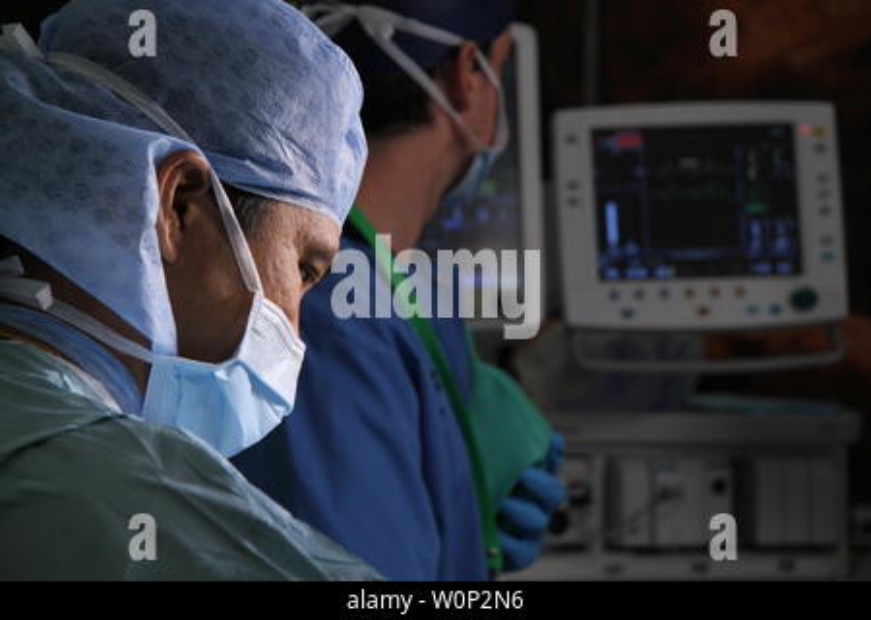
How far does the blue scrub top at (378, 444) lie from the point of view of this shot in centimetres? Digits only. Answer: 199
Could you estimate how far the blue latex glove at (531, 508) is from the camera in centimetres? Digits only. Answer: 237
camera to the patient monitor at (701, 216) distance pls
(Unit: centimetres) Digits only. Answer: 304
How far is the green lanyard at (446, 384) from where the picture was taken in centimetres? Digits only. Answer: 218
Can you tell me whether the point at (761, 477) or the point at (438, 37) is closer to the camera? Answer: point at (438, 37)
I want to know how far the point at (43, 279) is from the camera. (Unit: centimetres) Digits only. Answer: 165
